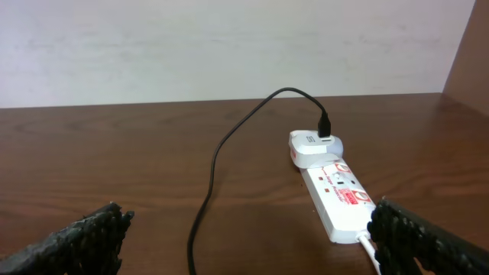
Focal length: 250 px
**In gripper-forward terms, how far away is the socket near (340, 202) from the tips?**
159 mm.

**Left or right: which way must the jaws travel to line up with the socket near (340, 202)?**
Right.

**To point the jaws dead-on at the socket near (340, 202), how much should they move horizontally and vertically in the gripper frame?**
Right by 113 mm, down by 118 mm.

